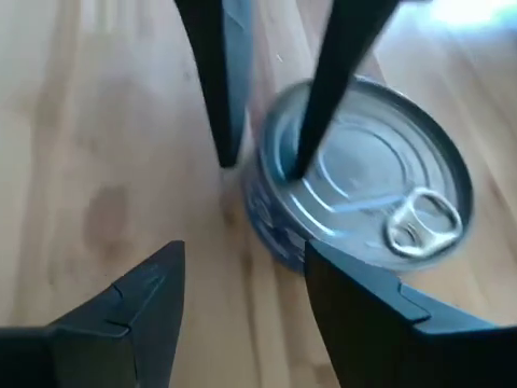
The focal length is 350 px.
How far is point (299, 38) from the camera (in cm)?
21.2
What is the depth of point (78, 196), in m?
0.140
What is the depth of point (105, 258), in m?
0.131
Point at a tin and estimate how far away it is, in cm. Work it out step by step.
Location: (378, 201)
Endpoints: (243, 174), (469, 174)
Span in pixels = 469 − 243 = 226 px
Real span ≈ 8.7 cm
Distance = focal length × real span / span in pixels = 350 × 8.7 / 226 = 13.5 cm
